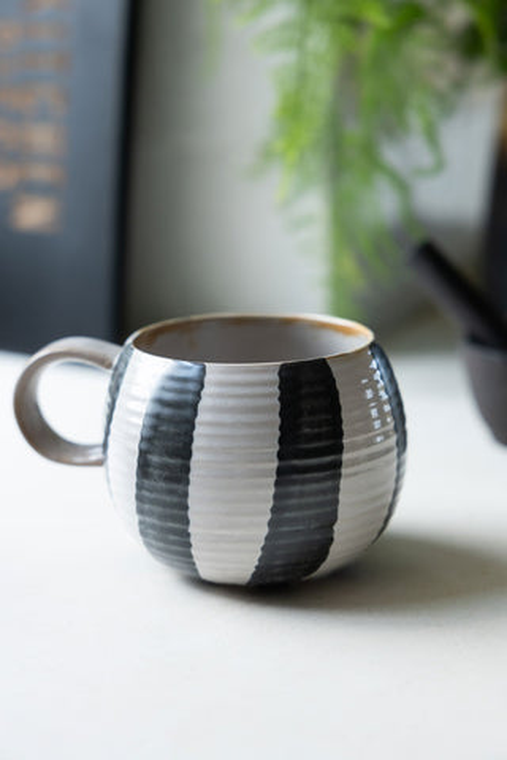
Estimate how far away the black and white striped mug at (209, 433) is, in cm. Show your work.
Opposite edges: (14, 418), (406, 418)
Actual size ≈ 16.8 cm
Apparent size = 406 - 14 = 392 px
Focal length ≈ 990 px
Distance = focal length · actual size / apparent size = 990 · 16.8 / 392 = 42.4 cm
